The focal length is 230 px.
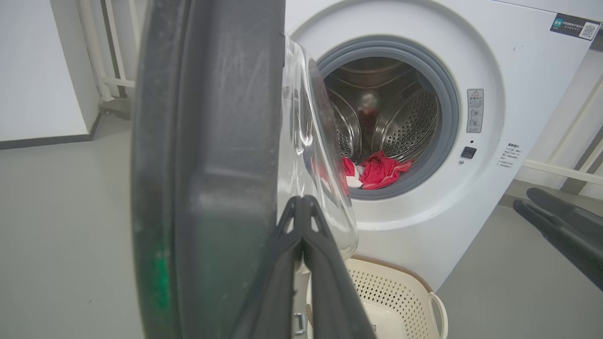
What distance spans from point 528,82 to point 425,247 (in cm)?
39.5

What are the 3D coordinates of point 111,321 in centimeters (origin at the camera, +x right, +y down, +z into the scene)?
(-46.8, 34.5, 53.6)

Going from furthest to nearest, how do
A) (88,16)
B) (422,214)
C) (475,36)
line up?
(88,16) > (422,214) > (475,36)

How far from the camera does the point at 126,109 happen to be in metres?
1.564

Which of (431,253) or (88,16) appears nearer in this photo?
(431,253)

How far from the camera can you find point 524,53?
0.343m

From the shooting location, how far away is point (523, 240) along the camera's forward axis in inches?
38.82

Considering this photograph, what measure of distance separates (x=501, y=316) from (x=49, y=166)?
6.500 ft

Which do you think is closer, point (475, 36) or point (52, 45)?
point (475, 36)

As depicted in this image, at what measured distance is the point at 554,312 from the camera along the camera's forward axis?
0.684 meters

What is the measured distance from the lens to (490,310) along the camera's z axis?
67.4 cm

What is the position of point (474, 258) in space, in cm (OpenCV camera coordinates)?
(66.1, 29.8, 85.9)

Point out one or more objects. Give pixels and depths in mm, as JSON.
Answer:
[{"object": "dark skirting", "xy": [50, 142], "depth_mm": 1280}]

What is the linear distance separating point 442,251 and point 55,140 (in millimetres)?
2010

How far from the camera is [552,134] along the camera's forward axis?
4.051 ft

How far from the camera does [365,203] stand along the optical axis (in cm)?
56.7

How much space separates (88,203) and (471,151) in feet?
4.216

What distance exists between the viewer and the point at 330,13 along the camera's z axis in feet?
1.306
